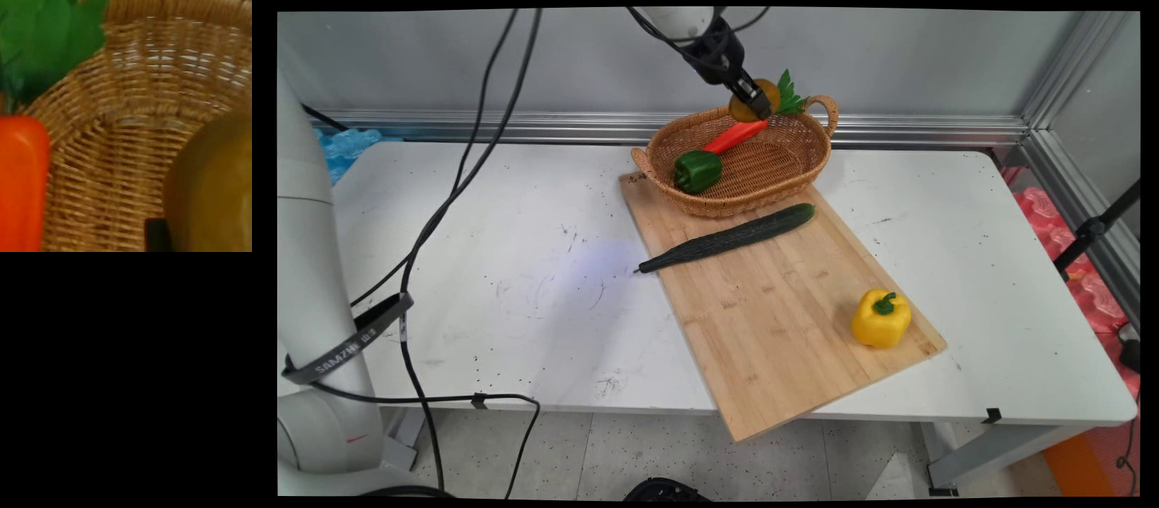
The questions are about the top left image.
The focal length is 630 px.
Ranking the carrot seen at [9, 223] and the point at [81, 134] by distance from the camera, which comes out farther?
The point at [81, 134]

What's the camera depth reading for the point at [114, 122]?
15.4 in

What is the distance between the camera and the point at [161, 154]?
15.1 in

